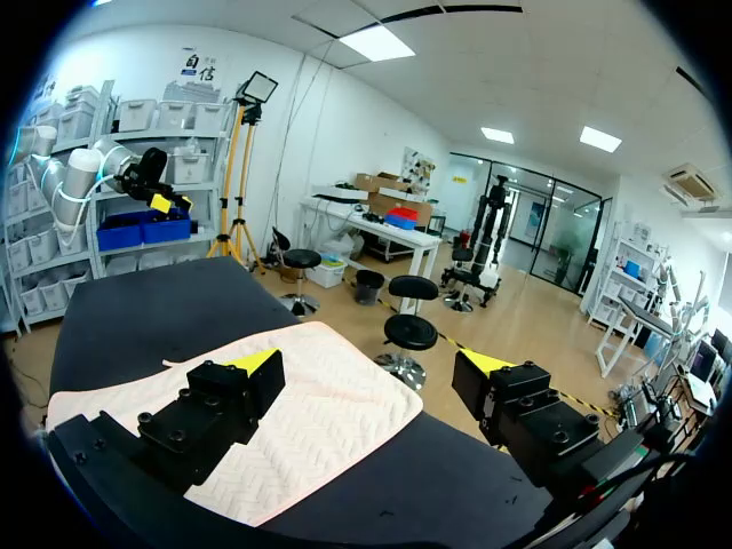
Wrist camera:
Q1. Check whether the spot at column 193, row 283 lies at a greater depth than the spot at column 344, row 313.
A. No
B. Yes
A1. A

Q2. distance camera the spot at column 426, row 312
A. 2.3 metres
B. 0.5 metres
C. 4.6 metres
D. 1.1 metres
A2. A

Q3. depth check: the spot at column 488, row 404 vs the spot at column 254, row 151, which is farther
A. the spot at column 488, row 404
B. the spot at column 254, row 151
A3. B

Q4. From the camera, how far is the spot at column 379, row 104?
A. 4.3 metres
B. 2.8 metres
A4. B

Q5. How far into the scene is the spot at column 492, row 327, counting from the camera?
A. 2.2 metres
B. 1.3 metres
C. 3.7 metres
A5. A

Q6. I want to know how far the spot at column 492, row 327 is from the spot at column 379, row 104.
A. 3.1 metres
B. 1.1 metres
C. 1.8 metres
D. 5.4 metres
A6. A

